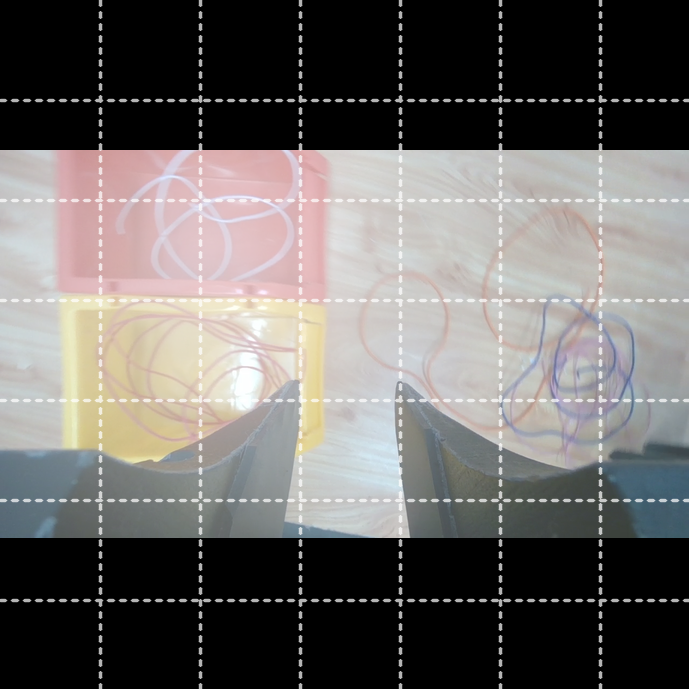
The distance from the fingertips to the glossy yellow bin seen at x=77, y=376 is 199 mm.
